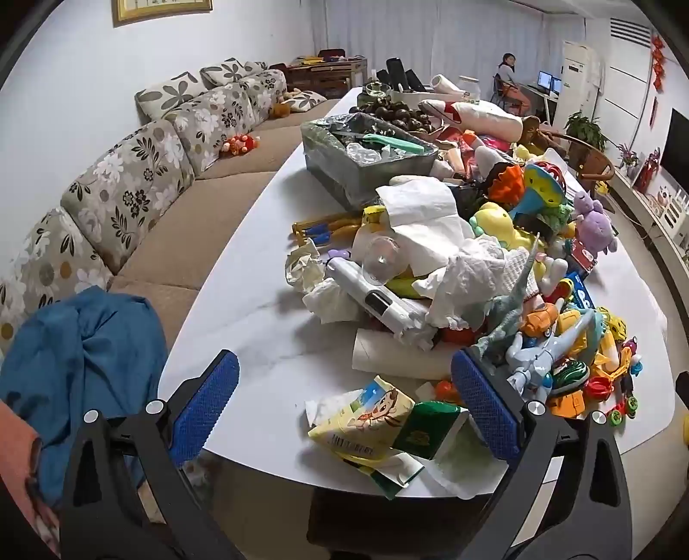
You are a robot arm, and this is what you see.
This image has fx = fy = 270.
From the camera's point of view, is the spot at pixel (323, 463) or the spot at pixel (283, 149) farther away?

The spot at pixel (283, 149).

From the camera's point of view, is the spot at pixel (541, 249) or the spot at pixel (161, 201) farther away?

The spot at pixel (161, 201).

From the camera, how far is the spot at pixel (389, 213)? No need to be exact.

Around 22 centimetres.

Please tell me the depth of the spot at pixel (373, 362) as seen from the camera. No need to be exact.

Around 22 centimetres.

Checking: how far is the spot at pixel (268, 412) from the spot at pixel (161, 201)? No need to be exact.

Around 137 centimetres.

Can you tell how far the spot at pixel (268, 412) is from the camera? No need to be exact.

Around 22 centimetres.

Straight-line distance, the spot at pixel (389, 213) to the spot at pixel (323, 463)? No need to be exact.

Around 23 centimetres.

